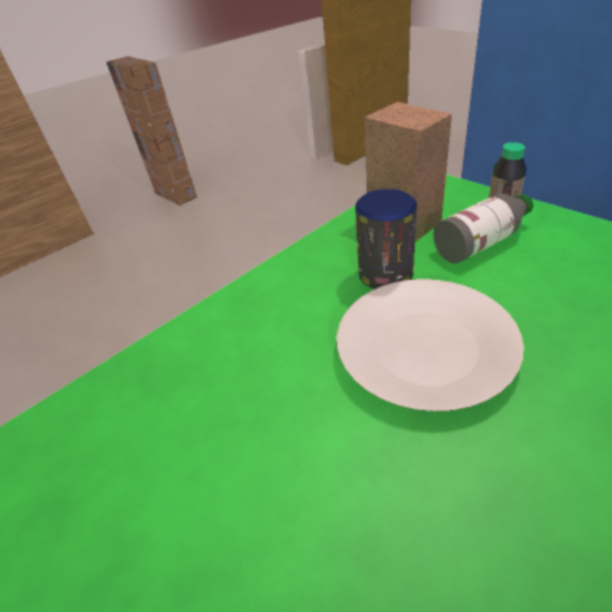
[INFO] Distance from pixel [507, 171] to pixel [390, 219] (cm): 25.9
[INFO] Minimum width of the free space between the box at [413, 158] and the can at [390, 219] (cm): 5.2
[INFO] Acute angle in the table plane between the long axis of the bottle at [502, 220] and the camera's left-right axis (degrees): 32
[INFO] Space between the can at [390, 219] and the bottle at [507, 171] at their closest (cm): 19.4
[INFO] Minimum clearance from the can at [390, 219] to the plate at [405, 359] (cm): 0.6
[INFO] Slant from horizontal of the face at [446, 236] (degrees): 90
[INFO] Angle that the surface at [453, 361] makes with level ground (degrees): 0
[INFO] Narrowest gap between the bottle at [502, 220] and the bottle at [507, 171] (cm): 0.9
